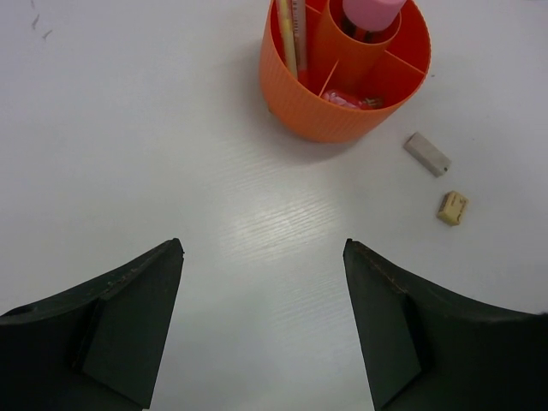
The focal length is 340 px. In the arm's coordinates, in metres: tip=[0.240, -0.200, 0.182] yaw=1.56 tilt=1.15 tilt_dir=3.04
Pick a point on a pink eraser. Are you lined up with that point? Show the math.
Pink eraser: pixel (368, 14)
Where the gripper would land if it went straight down: (231, 274)
Error right in the picture ≈ 0.083 m
Error up in the picture ≈ 0.177 m
Picture right, in the arm's axes = (cos(yaw), sin(yaw)) = (cos(1.56), sin(1.56)) = (0.011, 1.000)
Picture up, in the arm's axes = (-sin(yaw), cos(yaw)) = (-1.000, 0.011)
Move = error right · picture right + error up · picture up = 0.083 · (0.011, 1.000) + 0.177 · (-1.000, 0.011) = (-0.176, 0.085) m
Target = tip + move = (0.240, -0.200) + (-0.176, 0.085) = (0.064, -0.115) m
Distance to move = √((-0.176)² + 0.085²) = 0.195 m
Lined up (within 0.02 m)? 0.195 ≥ 0.02, so no
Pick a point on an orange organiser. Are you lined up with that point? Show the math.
Orange organiser: pixel (387, 68)
Where the gripper would land if it went straight down: (231, 274)
Error right in the picture ≈ 0.128 m
Error up in the picture ≈ 0.178 m
Picture right, in the arm's axes = (cos(yaw), sin(yaw)) = (cos(1.56), sin(1.56)) = (0.011, 1.000)
Picture up, in the arm's axes = (-sin(yaw), cos(yaw)) = (-1.000, 0.011)
Move = error right · picture right + error up · picture up = 0.128 · (0.011, 1.000) + 0.178 · (-1.000, 0.011) = (-0.177, 0.130) m
Target = tip + move = (0.240, -0.200) + (-0.177, 0.130) = (0.063, -0.070) m
Distance to move = √((-0.177)² + 0.130²) = 0.220 m
Lined up (within 0.02 m)? 0.220 ≥ 0.02, so no
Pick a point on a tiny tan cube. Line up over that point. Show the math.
Tiny tan cube: pixel (454, 205)
Where the gripper would land if it went straight down: (231, 274)
Error right in the picture ≈ 0.237 m
Error up in the picture ≈ 0.074 m
Picture right, in the arm's axes = (cos(yaw), sin(yaw)) = (cos(1.56), sin(1.56)) = (0.011, 1.000)
Picture up, in the arm's axes = (-sin(yaw), cos(yaw)) = (-1.000, 0.011)
Move = error right · picture right + error up · picture up = 0.237 · (0.011, 1.000) + 0.074 · (-1.000, 0.011) = (-0.071, 0.238) m
Target = tip + move = (0.240, -0.200) + (-0.071, 0.238) = (0.169, 0.038) m
Distance to move = √((-0.071)² + 0.238²) = 0.248 m
Lined up to begin with (within 0.02 m)? 0.248 ≥ 0.02, so no
